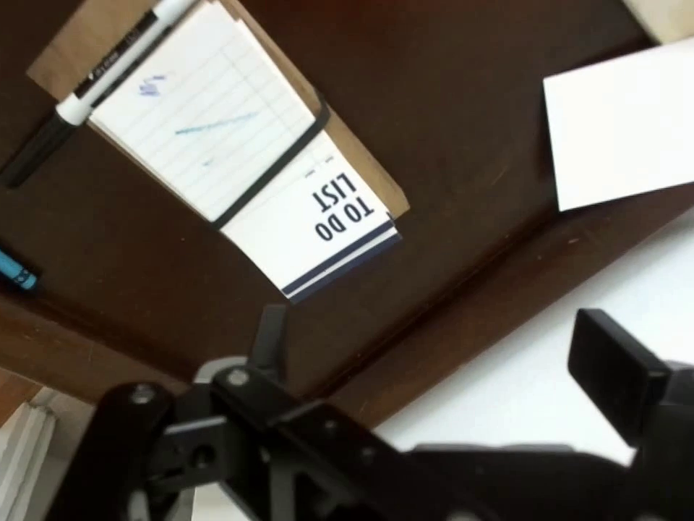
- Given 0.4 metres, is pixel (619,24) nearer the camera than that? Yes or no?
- yes
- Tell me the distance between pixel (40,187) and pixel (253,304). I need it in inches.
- 5.1 inches
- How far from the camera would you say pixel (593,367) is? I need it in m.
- 0.149 metres
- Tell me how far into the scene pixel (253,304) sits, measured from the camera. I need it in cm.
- 32.0 centimetres
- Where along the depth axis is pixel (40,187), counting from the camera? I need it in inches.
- 10.0 inches
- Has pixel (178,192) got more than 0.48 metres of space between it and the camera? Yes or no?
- no
